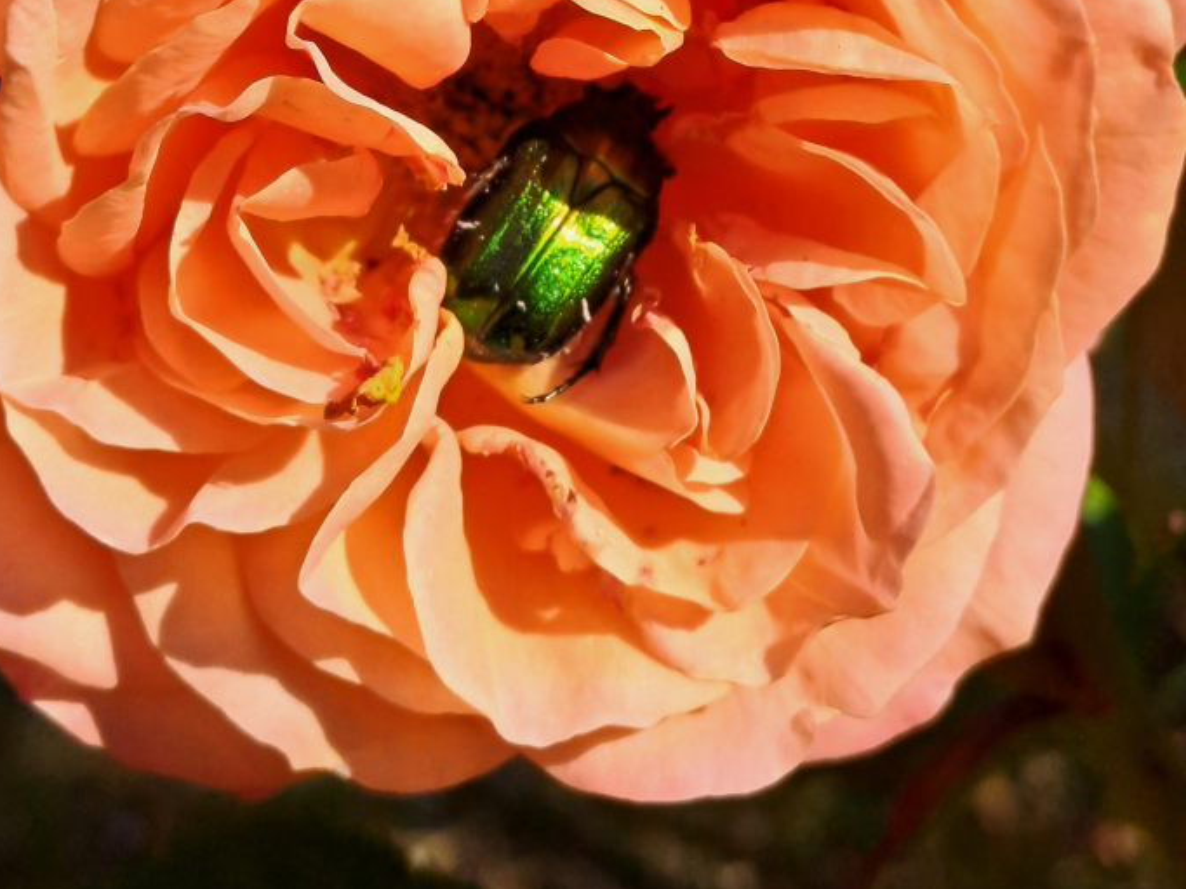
Compute the depth of the iridescent green shell in camera coordinates.
(a) 26.6 cm (b) 14.5 cm
(b) 14.5 cm
Distance from camera to the spot at x=1127, y=225: does it exceed 8.3 cm?
(a) Yes (b) No
(a) Yes
From where this photo was taken, how far away is the spot at x=489, y=608?
(a) 13.8 cm (b) 19.6 cm
(a) 13.8 cm
What distance is the spot at x=679, y=705 from the camera at?
(a) 7.4 cm (b) 13.5 cm (c) 24.4 cm (d) 44.1 cm
(b) 13.5 cm
